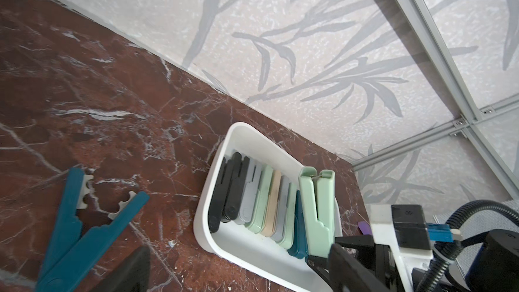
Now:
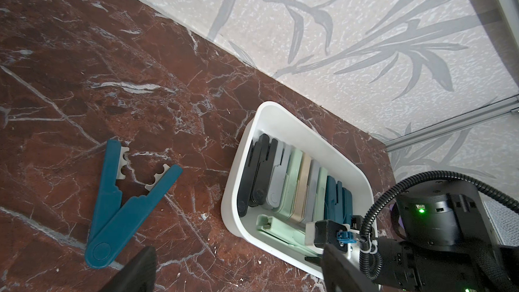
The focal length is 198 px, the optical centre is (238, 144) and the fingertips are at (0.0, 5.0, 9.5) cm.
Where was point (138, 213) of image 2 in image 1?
[99, 244]
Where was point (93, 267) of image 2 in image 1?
out of view
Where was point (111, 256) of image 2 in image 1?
out of view
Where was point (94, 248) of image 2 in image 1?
[46, 286]
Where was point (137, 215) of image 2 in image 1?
[98, 246]
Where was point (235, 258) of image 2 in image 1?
[204, 286]
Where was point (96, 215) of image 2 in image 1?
[51, 249]
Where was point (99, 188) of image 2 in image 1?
[56, 219]
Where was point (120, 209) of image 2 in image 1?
[78, 241]
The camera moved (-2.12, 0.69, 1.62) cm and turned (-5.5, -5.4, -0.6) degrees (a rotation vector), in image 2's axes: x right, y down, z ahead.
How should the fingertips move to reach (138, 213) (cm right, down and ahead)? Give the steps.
Match in image 1: (99, 244)
Lens distortion: small
Corrected for the turn = (99, 244) rotated by (5.5, 5.4, 0.6) degrees = (129, 215)
Parallax in x = 129 - 138 = -9 px, too small to triangulate
Depth ~ 24.4 cm
Right of the camera ~ -12.3 cm
Down from the camera ~ 8.0 cm
From the fingertips = (right, down, depth) - fingertips = (-12.3, 8.0, 24.4) - (0.0, 5.0, 9.5) = (-12.3, 3.0, 14.9) cm
Between the fingers? no
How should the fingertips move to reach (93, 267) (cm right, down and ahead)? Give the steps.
Match in image 1: out of view, so can't triangulate
Depth ~ 20.6 cm
Right of the camera ~ -15.1 cm
Down from the camera ~ 12.0 cm
From the fingertips = (right, down, depth) - fingertips = (-15.1, 12.0, 20.6) - (0.0, 5.0, 9.5) = (-15.1, 7.0, 11.1) cm
Between the fingers? no
